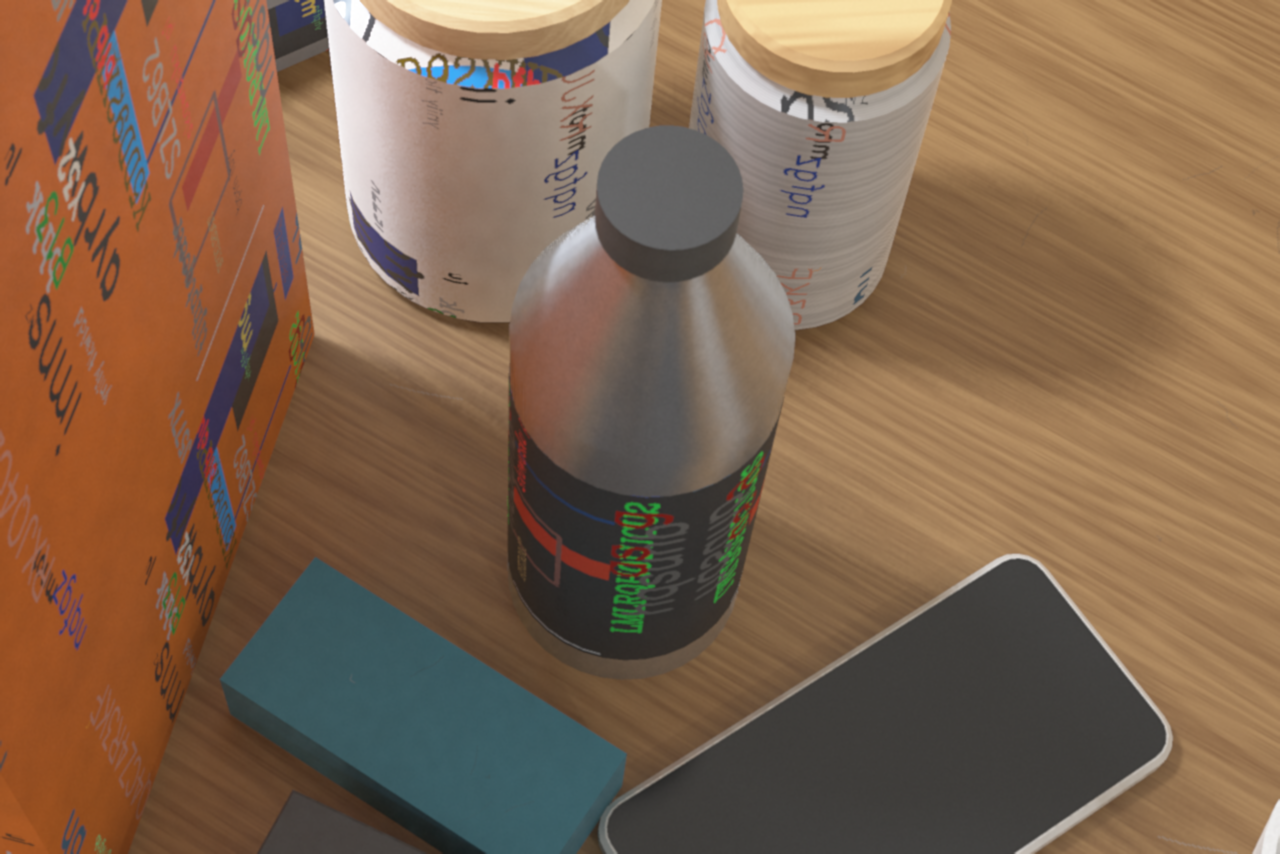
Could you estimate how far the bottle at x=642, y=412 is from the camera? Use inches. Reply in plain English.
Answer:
The depth is 19.9 inches.
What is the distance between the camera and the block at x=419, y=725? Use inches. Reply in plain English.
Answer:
23.6 inches.
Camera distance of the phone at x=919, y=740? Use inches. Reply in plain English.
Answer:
Roughly 24.6 inches.
